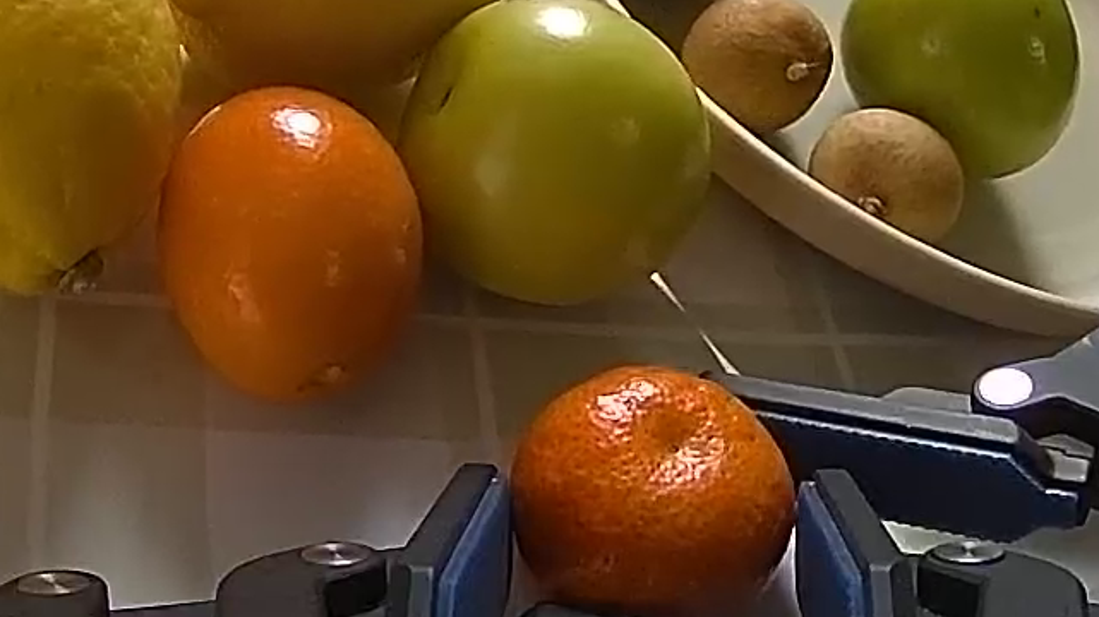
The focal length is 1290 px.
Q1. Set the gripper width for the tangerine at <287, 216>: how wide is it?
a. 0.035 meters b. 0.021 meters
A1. a.

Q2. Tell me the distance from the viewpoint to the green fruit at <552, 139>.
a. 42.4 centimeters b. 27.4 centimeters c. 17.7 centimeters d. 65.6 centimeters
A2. c.

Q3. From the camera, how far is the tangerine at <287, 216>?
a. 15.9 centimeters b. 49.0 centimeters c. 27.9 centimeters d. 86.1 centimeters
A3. a.

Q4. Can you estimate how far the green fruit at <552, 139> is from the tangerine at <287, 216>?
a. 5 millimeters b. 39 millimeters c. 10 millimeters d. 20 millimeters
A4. b.

